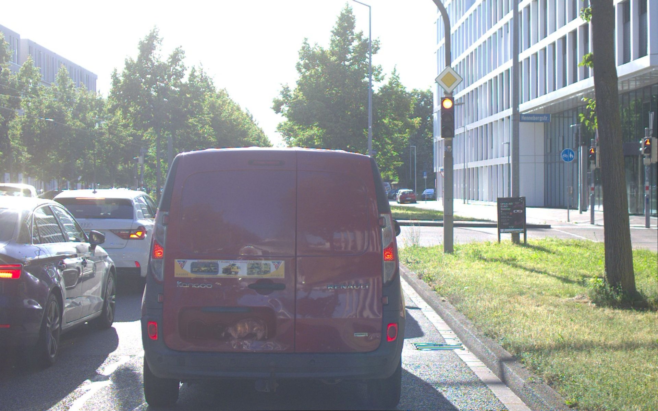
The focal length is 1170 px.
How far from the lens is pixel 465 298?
1482cm

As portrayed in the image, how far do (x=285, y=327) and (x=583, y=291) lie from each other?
874 centimetres

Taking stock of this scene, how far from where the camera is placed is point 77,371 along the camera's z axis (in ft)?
31.8

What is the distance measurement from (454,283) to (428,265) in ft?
12.8

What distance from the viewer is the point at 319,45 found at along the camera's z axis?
69276mm

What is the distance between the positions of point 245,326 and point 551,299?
802cm

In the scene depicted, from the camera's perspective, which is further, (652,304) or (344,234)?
(652,304)

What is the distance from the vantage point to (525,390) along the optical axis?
28.6 feet

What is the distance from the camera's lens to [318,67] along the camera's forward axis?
6783cm

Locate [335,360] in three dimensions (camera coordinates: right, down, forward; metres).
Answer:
(0.05, 1.01, 7.48)

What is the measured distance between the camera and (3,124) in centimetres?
7138

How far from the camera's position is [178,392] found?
7.83 meters

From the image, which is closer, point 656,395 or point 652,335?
point 656,395

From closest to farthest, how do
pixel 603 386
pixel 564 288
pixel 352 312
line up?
1. pixel 352 312
2. pixel 603 386
3. pixel 564 288

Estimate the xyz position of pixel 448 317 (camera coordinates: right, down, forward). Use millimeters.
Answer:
(1450, 1374, 14007)

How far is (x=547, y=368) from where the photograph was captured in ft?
30.2

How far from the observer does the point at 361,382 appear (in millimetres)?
7469

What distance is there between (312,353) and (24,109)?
68165 mm

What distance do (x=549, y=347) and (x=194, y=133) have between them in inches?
2442

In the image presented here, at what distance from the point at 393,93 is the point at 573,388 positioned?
58540 millimetres

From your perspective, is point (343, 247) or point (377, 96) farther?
point (377, 96)

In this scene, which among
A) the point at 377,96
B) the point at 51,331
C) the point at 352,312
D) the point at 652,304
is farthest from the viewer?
the point at 377,96

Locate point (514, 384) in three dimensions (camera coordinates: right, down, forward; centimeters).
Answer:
(148, 143, 925)
